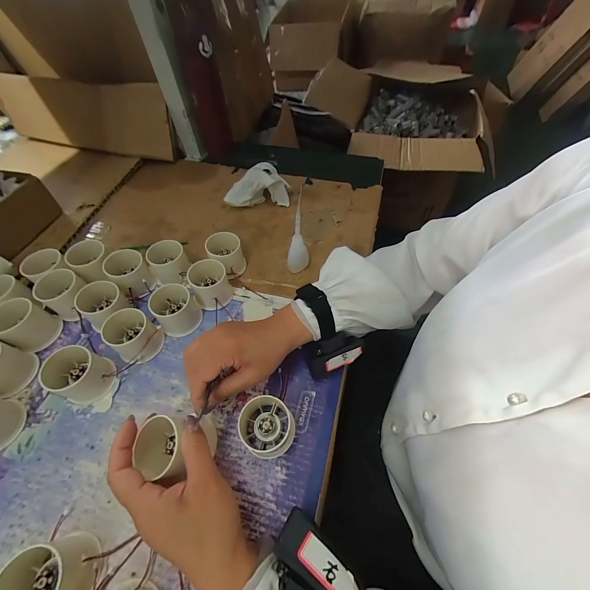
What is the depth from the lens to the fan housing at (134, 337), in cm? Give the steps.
Edges: (112, 314), (155, 356)
Physical size across the view ~ 7.6 cm
Apparent size = sqrt((155 - 112)**2 + (356 - 314)**2) = 60 px
Focal length ~ 280 px
Distance from the camera = focal length * physical size / apparent size = 280 * 7.6 / 60 = 35.5 cm
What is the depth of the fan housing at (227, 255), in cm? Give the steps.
Edges: (219, 232), (231, 278)
Physical size across the view ~ 7.4 cm
Apparent size = sqrt((231 - 219)**2 + (278 - 232)**2) = 48 px
Distance from the camera = focal length * physical size / apparent size = 280 * 7.4 / 48 = 43.2 cm
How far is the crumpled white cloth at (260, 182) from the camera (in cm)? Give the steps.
Edges: (223, 199), (289, 198)
Physical size across the view ~ 12.5 cm
Apparent size = sqrt((289 - 223)**2 + (199 - 198)**2) = 66 px
Distance from the camera = focal length * physical size / apparent size = 280 * 12.5 / 66 = 53.0 cm
